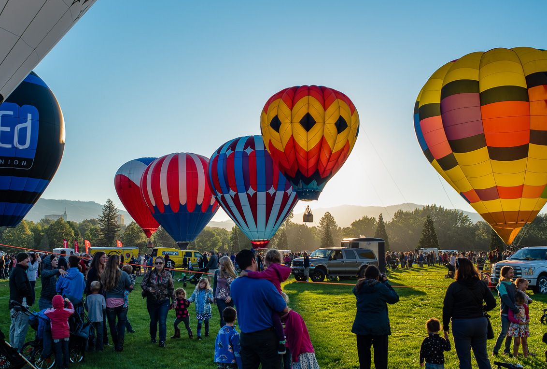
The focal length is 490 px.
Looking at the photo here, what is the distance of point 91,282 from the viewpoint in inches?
306

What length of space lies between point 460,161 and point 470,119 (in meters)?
1.35

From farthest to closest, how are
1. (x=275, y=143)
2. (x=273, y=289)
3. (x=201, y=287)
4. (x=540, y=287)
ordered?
(x=275, y=143), (x=540, y=287), (x=201, y=287), (x=273, y=289)

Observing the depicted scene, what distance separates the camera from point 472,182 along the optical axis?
1516cm

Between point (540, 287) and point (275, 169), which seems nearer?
point (540, 287)

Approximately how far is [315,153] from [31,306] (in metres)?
13.5

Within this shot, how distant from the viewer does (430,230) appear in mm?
73037

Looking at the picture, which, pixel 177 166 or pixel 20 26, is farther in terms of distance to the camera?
pixel 177 166

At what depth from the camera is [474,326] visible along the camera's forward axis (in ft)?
17.7

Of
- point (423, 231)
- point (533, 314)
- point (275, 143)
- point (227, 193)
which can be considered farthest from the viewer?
point (423, 231)

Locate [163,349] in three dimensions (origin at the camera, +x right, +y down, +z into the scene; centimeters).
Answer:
(-184, 274, 807)

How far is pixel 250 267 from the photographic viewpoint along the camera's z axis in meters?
4.99

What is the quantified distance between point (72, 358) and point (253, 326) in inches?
156

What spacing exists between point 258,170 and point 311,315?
1374 centimetres

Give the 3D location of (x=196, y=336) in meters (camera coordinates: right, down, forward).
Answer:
(-1.49, 2.90, 9.30)

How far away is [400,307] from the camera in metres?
12.6

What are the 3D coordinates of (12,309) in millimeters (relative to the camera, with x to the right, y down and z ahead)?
(-3872, 1848, 6972)

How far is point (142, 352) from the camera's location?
7.83 m

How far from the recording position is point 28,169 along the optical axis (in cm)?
1681

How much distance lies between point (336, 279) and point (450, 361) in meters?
16.8

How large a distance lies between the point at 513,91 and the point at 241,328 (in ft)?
39.6

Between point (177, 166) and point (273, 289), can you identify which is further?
point (177, 166)

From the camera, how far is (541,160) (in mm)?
14127
